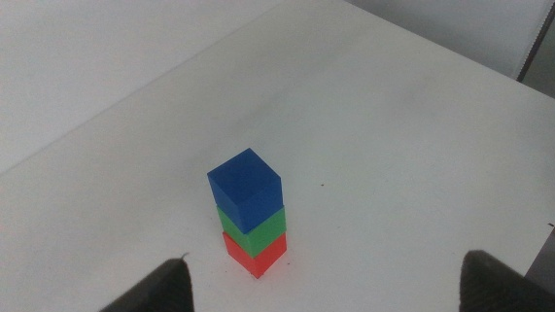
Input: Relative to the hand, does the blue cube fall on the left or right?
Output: left
